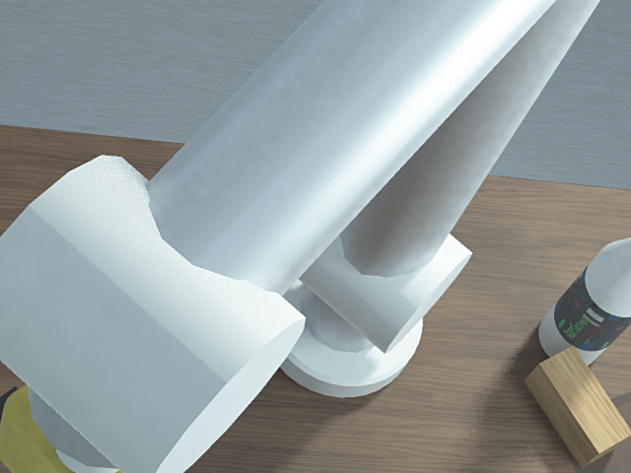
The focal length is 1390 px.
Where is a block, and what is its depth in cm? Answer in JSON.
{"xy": [578, 406], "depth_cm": 119.3}
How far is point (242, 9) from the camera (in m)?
2.37
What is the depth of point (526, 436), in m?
1.22
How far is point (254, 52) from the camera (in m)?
2.33
